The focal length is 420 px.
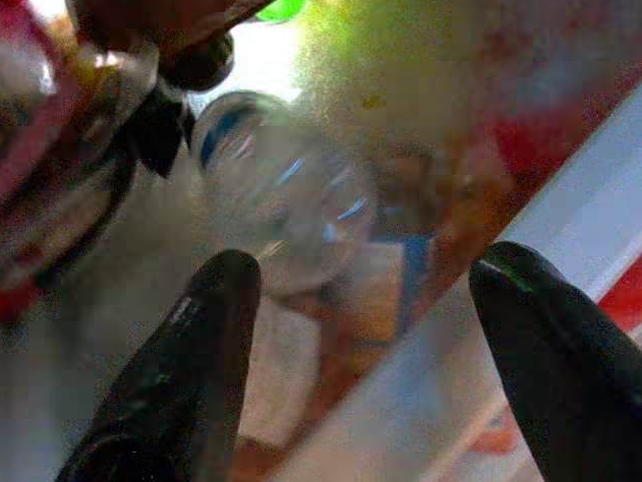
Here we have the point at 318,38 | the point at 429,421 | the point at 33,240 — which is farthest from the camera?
the point at 318,38

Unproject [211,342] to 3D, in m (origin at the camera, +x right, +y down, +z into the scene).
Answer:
(-0.018, 0.016, 0.067)

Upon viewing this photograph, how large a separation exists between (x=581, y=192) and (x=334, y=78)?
0.189 meters

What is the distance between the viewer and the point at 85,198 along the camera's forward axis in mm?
250

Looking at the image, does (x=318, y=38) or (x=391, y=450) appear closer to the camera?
(x=391, y=450)

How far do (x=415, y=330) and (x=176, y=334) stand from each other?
7.7cm

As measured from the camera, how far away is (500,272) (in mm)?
90

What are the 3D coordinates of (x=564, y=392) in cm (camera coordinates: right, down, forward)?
(4.0, 2.5, 6.7)

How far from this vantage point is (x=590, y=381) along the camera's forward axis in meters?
0.062

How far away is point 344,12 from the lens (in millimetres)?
292

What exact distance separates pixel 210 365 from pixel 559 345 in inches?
2.23

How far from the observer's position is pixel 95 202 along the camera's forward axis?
254 millimetres

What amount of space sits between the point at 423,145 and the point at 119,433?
0.222 metres

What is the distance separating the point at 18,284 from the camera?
247mm

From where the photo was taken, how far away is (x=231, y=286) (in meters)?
0.081

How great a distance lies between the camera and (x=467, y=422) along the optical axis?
0.109 metres

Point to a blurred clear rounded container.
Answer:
[281, 190]

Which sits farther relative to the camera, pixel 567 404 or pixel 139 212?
pixel 139 212
